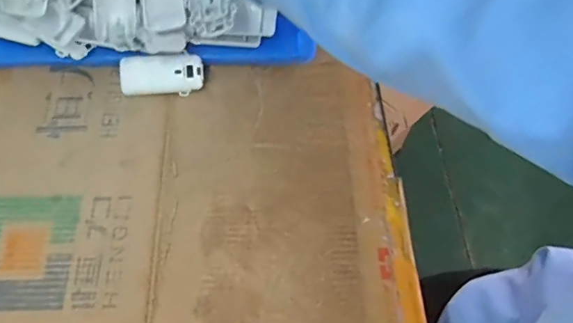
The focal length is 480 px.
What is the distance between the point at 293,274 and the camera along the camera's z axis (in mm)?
475

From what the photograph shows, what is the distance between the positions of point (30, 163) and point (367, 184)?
0.364 meters

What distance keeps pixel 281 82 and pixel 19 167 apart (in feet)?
0.998

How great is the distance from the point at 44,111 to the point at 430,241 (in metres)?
0.947

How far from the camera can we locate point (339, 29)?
0.922ft

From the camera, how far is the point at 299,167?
0.523m

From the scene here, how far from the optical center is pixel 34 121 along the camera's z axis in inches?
21.12

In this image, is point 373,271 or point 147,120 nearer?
point 373,271

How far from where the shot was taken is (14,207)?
0.497 metres

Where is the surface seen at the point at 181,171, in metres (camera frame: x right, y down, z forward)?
(-0.114, 0.010, 0.516)

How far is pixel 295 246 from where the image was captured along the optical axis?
48.6cm

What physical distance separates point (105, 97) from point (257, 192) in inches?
8.45

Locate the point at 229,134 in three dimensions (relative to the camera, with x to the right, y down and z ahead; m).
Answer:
(-0.064, -0.030, 0.534)

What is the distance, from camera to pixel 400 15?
9.47 inches

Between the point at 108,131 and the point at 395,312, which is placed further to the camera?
the point at 108,131

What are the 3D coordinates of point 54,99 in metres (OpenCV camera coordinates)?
(-0.270, -0.072, 0.547)

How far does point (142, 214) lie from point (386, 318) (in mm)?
259

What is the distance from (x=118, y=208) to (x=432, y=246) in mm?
895

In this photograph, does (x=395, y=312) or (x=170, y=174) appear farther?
(x=170, y=174)

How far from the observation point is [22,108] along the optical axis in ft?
1.780

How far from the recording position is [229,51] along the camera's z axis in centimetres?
55.1
